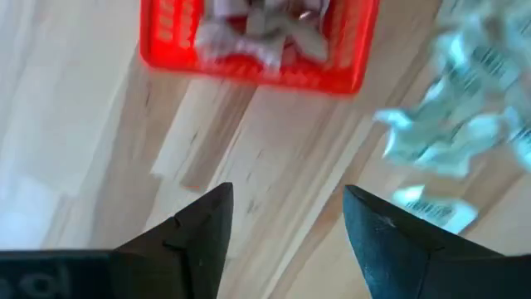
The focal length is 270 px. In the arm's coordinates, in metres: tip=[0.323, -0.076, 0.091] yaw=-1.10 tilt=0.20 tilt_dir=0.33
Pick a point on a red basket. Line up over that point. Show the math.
Red basket: at (170, 17)
Where the gripper would land: (278, 158)
Gap right in the picture ≈ -0.062 m
Gap up in the picture ≈ 0.087 m
Picture right, in the arm's axes = (cos(yaw), sin(yaw)) = (cos(-1.10), sin(-1.10)) = (0.454, -0.891)
Picture up, in the arm's axes = (-sin(yaw), cos(yaw)) = (0.891, 0.454)
Move = gap right × picture right + gap up × picture up = -0.062 × (0.454, -0.891) + 0.087 × (0.891, 0.454) = (0.049, 0.095) m
New position = tip + move = (0.323, -0.076) + (0.049, 0.095) = (0.372, 0.019) m
Distance to move = √(0.049² + 0.095²) = 0.107 m
Already lined up (within 0.02 m)? 0.107 ≥ 0.02, so no
